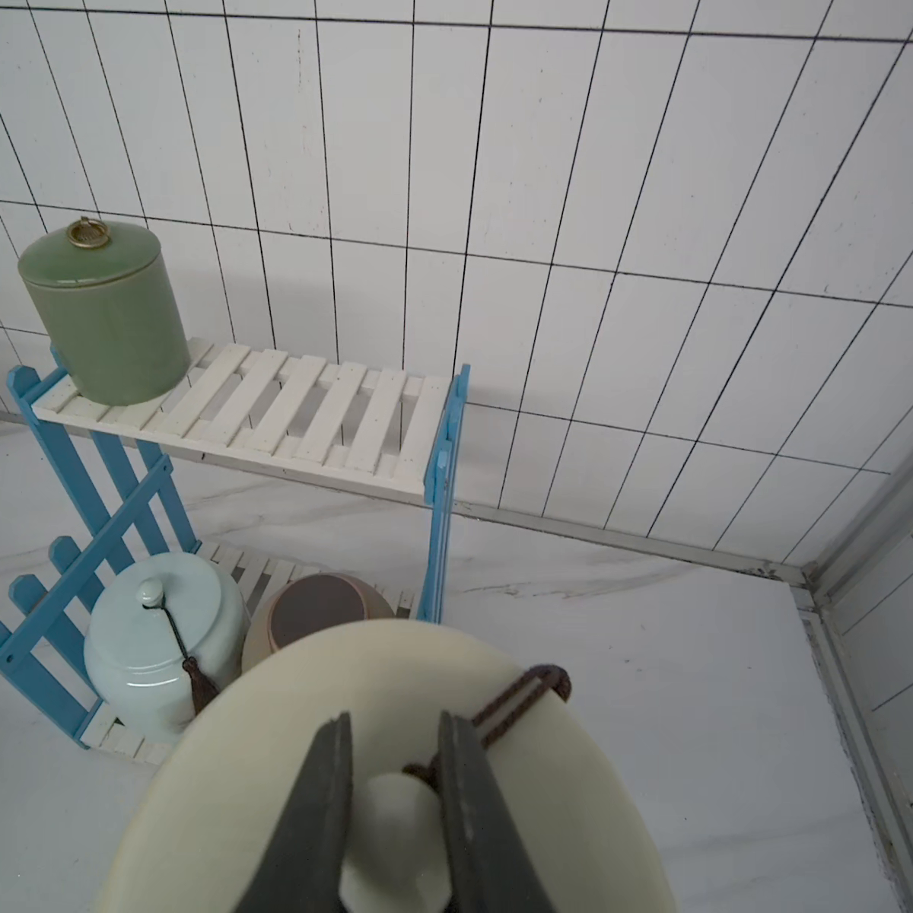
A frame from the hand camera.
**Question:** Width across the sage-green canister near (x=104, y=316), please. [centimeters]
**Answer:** Best guess: 7.8 centimeters.

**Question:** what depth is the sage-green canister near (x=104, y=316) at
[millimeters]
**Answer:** That's 304 millimeters.

